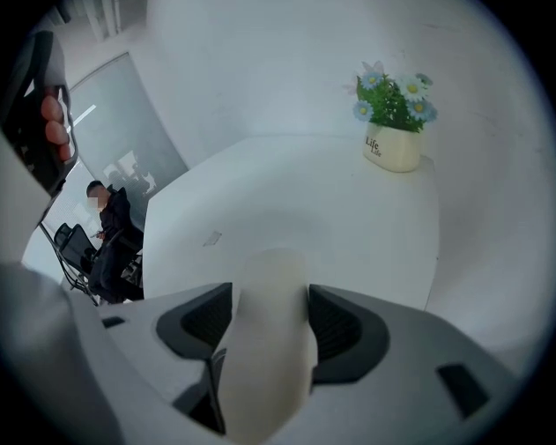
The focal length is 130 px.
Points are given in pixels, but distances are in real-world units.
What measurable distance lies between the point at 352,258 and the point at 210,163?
65.2 cm

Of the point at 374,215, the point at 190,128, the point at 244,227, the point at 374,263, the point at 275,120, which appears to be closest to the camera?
the point at 374,263

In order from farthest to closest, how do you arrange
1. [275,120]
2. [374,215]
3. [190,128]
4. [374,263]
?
[190,128] > [275,120] > [374,215] > [374,263]

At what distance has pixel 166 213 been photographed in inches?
13.56

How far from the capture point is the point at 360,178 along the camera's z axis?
22.2cm

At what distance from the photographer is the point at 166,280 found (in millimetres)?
183

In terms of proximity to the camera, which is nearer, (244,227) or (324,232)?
(324,232)

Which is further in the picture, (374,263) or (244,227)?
(244,227)

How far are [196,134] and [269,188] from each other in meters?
1.211

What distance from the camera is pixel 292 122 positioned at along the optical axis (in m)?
0.465

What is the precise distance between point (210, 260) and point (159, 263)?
139 mm

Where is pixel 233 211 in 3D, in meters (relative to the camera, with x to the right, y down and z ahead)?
(-0.088, -0.021, 0.254)

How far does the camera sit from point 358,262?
133 mm

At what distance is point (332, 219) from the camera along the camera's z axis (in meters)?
0.180

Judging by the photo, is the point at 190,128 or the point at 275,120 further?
the point at 190,128

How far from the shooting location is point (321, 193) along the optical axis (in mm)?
223

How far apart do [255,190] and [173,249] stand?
0.214m

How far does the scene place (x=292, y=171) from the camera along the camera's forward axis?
0.970ft

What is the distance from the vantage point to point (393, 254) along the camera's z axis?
0.407ft

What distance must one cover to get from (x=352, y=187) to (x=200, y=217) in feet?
1.042

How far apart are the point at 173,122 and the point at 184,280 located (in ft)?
6.015

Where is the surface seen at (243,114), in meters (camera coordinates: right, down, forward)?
(-0.182, -0.573, 0.576)

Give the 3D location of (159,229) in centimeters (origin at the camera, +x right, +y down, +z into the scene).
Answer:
(-32.7, 2.1, 29.9)
